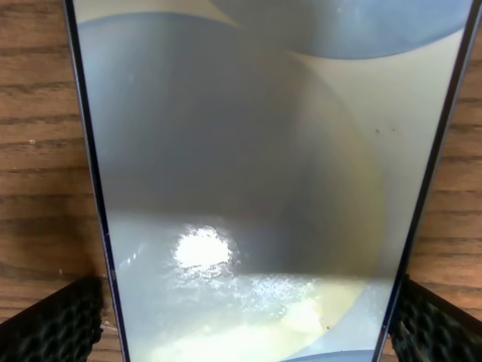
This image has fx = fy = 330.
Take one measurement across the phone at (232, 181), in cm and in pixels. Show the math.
True span: about 8.3 cm
Edge pixels: (92, 181), (430, 181)
Span in pixels = 430 - 92 = 338 px
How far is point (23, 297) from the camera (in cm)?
9.7
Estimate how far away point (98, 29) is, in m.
0.066
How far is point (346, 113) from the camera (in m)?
0.071
